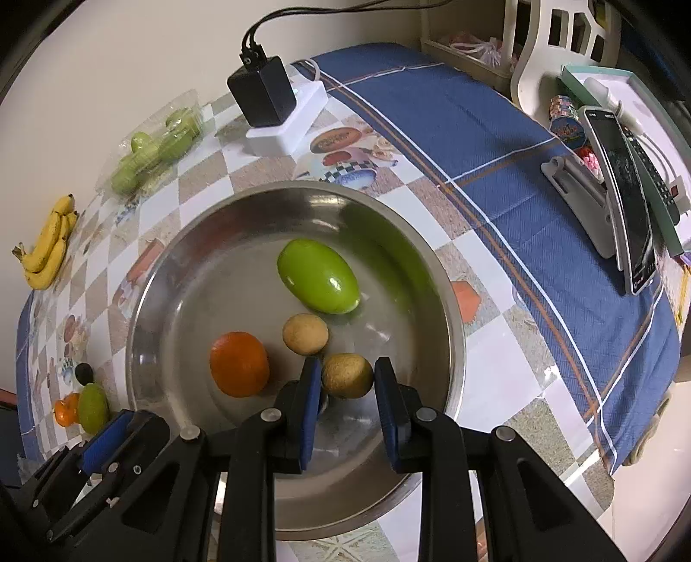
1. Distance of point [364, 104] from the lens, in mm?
It's about 243 millimeters away.
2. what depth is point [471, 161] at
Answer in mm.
Roughly 194 millimeters.
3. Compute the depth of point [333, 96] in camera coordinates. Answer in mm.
Its depth is about 259 millimeters.
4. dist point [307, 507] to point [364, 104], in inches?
Somewhere around 14.4 inches.
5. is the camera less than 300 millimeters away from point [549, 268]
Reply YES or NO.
YES.
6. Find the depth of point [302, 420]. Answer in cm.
Roughly 7.6 centimeters from the viewpoint.
